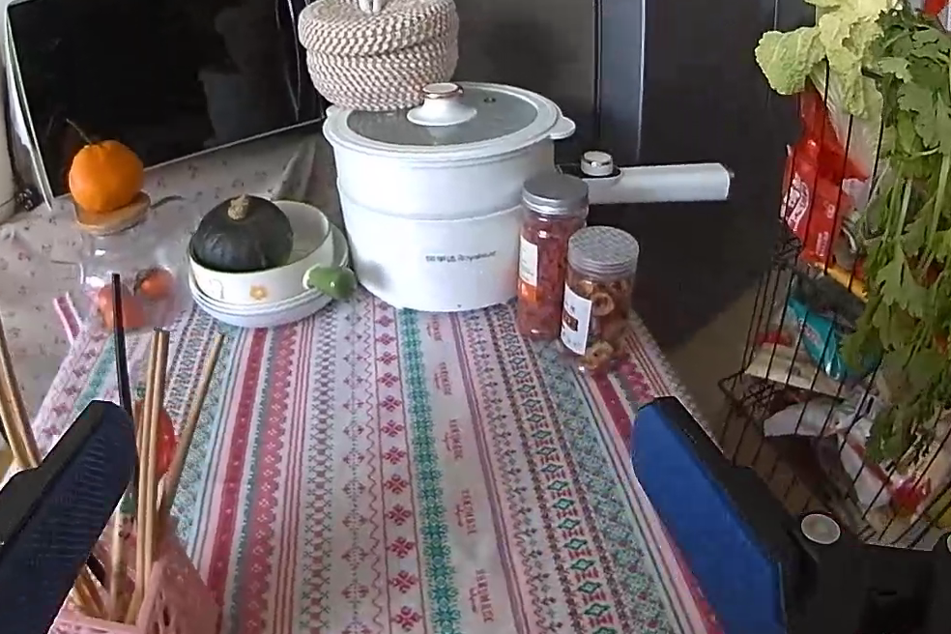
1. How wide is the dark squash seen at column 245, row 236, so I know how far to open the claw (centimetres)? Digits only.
10.0
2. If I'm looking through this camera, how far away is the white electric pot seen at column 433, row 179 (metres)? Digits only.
0.499
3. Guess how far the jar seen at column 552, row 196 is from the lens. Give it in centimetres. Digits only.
47.6
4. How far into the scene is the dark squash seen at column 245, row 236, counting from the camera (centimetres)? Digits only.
56.4
